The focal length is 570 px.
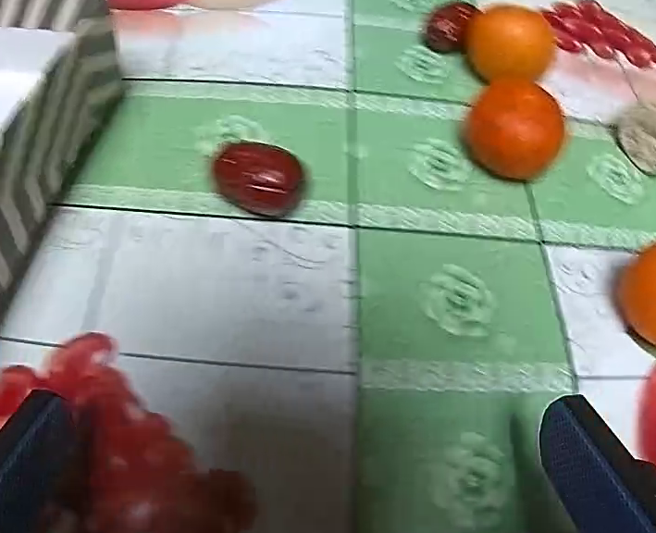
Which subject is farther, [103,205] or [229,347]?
[103,205]

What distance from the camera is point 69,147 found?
0.150 meters

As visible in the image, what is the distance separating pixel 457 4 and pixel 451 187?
0.296 ft

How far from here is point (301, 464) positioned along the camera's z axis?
0.410 ft

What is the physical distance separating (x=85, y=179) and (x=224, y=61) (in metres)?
0.072

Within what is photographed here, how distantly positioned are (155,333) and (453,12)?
16.6cm

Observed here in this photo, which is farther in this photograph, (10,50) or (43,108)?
(10,50)

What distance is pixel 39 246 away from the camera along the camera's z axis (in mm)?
149

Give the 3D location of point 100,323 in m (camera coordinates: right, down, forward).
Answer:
(-0.058, 0.015, 0.138)

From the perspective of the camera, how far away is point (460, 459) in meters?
0.128

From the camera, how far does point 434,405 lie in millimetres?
135

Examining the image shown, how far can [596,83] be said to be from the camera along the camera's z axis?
21.7cm

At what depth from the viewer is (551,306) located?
0.504 feet

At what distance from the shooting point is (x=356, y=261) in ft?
0.513

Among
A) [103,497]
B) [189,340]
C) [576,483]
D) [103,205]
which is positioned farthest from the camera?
[103,205]

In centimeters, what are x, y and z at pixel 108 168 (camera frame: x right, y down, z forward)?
(-6.9, -3.0, 16.8)
